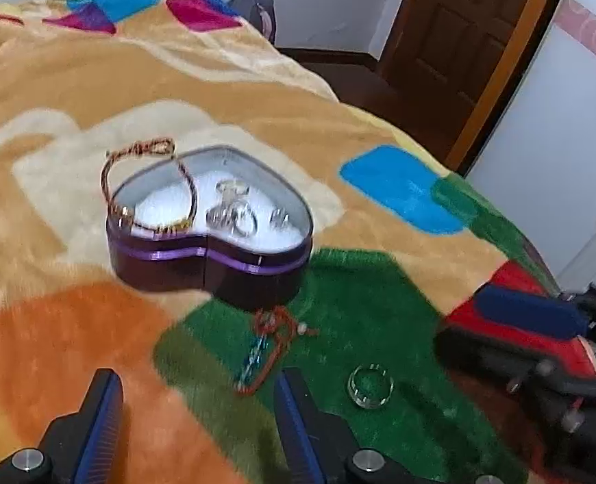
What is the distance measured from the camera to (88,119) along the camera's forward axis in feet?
0.864

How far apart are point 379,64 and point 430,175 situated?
2.073 meters

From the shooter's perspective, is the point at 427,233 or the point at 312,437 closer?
the point at 312,437

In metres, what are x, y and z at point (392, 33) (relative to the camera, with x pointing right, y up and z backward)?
(0.560, 1.104, -2.037)

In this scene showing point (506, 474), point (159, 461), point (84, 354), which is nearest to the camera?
point (159, 461)

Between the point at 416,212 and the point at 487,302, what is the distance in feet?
0.385

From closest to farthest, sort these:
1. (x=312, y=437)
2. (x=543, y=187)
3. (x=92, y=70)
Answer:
(x=312, y=437), (x=92, y=70), (x=543, y=187)

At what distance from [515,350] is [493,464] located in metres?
0.083

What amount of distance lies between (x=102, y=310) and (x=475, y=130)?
4.092 ft

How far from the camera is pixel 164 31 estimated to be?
61.5 centimetres

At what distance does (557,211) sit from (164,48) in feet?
3.618

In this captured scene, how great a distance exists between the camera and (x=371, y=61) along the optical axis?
220.8 centimetres

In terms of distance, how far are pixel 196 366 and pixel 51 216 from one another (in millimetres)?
119

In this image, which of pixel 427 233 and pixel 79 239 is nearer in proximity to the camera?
pixel 79 239

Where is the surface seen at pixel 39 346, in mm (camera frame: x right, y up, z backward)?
(-98, -40, -135)

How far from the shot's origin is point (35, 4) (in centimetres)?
58.7

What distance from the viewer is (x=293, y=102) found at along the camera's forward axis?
36.9 centimetres

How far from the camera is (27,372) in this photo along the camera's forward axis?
11.9 cm

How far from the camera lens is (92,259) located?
0.195 m

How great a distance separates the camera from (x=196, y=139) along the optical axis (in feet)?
0.955

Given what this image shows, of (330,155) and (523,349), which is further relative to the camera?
(330,155)

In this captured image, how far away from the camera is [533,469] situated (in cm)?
18.3

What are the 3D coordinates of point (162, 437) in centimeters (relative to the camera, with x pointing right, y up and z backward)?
(-4.4, -6.6, -12.6)
